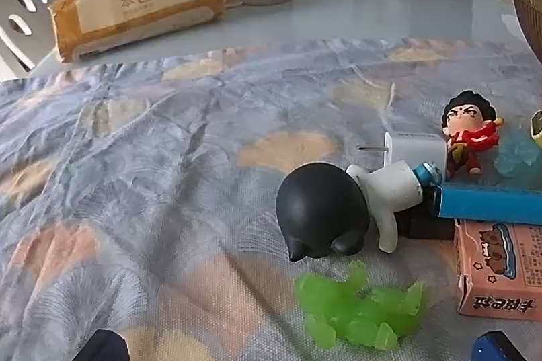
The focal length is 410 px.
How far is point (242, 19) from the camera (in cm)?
43.3
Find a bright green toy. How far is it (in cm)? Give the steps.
Position in the image: (358, 307)
Endpoints: (297, 303), (425, 307)
Size in pixels = sqrt((425 - 297)**2 + (307 - 303)**2) = 128 px
Real size ~ 4.6 cm
Depth = focal length * real size / size in pixels = 410 * 4.6 / 128 = 14.7 cm
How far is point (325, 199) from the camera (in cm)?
15.9
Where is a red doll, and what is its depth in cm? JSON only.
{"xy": [468, 129], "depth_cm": 21.4}
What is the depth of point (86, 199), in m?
0.211
